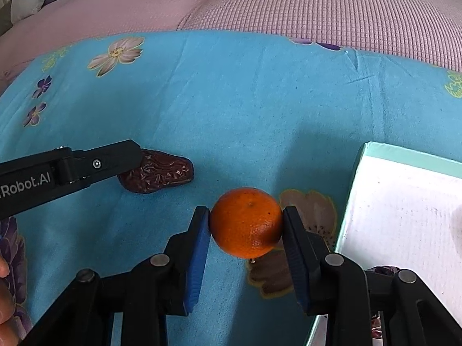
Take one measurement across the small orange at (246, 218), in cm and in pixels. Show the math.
Physical span ≈ 3.4 cm
Opposite edges: (246, 187), (246, 258)
Apparent span = 258 - 187 = 71 px
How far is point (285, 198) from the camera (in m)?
0.158
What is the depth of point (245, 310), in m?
0.120
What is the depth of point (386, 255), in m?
0.121
